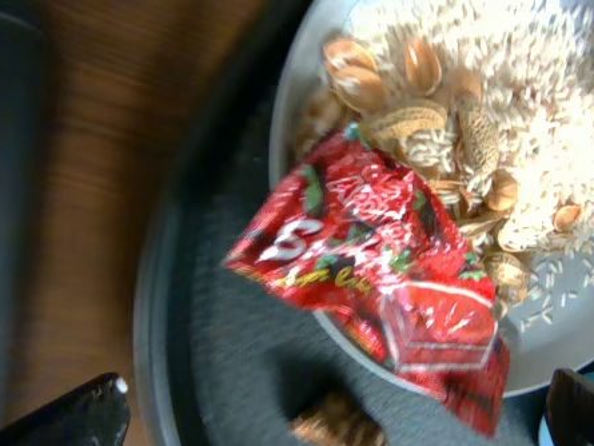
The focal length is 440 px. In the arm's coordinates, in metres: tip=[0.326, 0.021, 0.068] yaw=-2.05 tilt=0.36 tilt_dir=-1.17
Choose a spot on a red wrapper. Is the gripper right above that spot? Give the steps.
Red wrapper: pixel (353, 247)
Going straight down, the gripper lands at: (289, 291)
Offset right in the image ≈ 0.016 m
Offset up in the image ≈ 0.024 m
Image right, in the arm's axes = (cos(yaw), sin(yaw)) = (cos(-2.05), sin(-2.05)) = (-0.461, -0.887)
Image up, in the arm's axes = (-sin(yaw), cos(yaw)) = (0.887, -0.461)
Move = offset right × image right + offset up × image up = 0.016 × (-0.461, -0.887) + 0.024 × (0.887, -0.461) = (0.014, -0.025) m
Goal = tip + move = (0.326, 0.021) + (0.014, -0.025) = (0.340, -0.004) m
Distance to move = √(0.014² + (-0.025)²) = 0.029 m
Lined up (within 0.02 m)? 0.029 ≥ 0.02, so no
